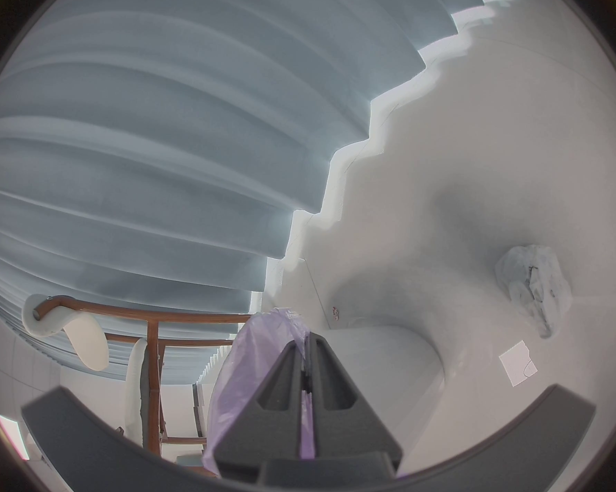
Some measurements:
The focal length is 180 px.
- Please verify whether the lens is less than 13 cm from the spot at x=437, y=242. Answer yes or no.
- no
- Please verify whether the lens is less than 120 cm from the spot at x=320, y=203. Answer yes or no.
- yes
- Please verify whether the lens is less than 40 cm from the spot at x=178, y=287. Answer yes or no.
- no
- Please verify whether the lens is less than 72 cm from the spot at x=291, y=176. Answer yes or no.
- yes
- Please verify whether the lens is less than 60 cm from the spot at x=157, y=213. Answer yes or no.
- yes
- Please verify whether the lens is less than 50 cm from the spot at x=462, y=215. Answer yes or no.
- yes
